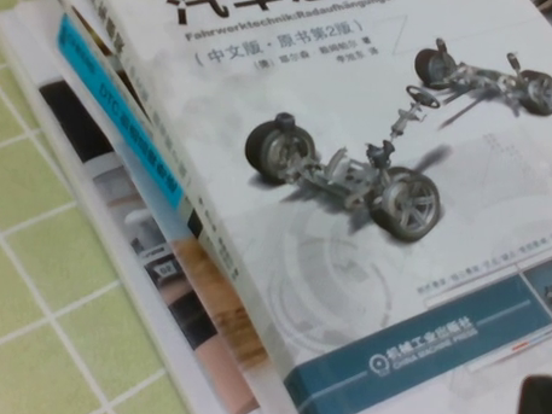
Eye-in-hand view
pixel 414,139 → the book located at 379,145 length (cm) = 1.5
the book located at 379,145 depth from viewpoint (cm) = 27.4
camera range to pixel 233,291 (cm) = 27.4
pixel 482,243 distance from viewpoint (cm) = 25.9
pixel 178,100 depth (from camera) (cm) = 26.8
estimated 3D distance, pixel 482,243 to pixel 233,291 (cm) = 9.2
